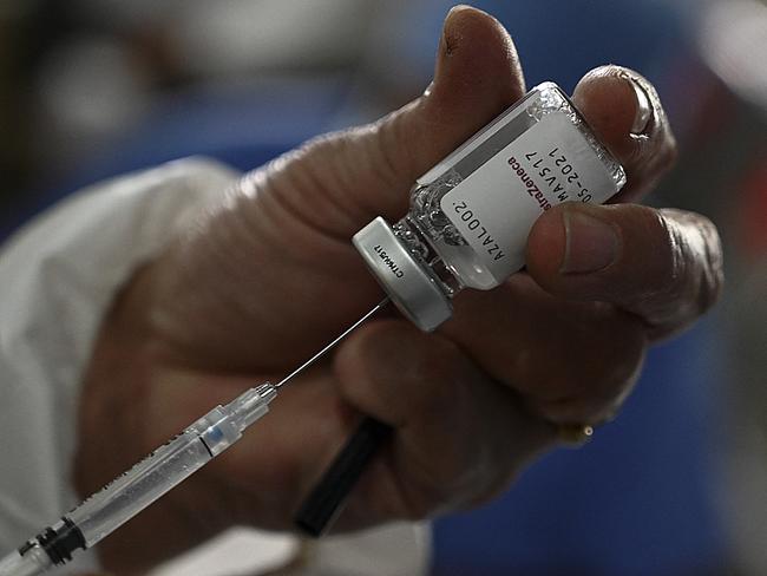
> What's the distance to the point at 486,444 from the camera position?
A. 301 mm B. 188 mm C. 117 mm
A
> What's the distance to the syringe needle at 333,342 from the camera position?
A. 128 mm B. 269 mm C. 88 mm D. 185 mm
B
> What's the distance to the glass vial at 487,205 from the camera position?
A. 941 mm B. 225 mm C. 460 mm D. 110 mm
B
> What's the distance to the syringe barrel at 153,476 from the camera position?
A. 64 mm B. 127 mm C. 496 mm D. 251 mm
D
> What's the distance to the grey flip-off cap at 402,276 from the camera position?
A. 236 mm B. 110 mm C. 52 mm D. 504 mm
A
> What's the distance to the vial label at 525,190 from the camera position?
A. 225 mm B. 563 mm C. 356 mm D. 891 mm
A
